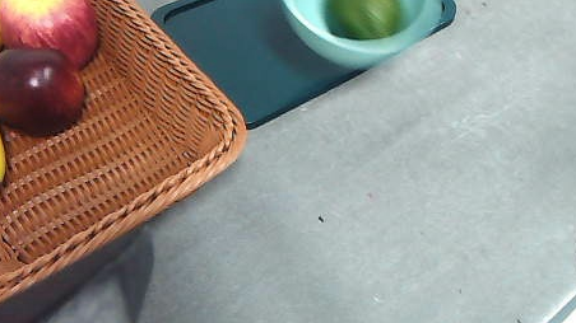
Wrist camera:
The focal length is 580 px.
Measured sideways from the fingers, the position of the tray located at (252,50) is 4.2 inches left.
From the hand's current position, the basket located at (93,165) is to the left.
The distance from the fingertips to the avocado located at (366,5) is 15.6 inches.
The tray located at (252,50) appears at a camera distance of 20.7 inches.
Measured along the approach axis, the fingertips are short of the basket located at (93,165) by 11.0 inches.
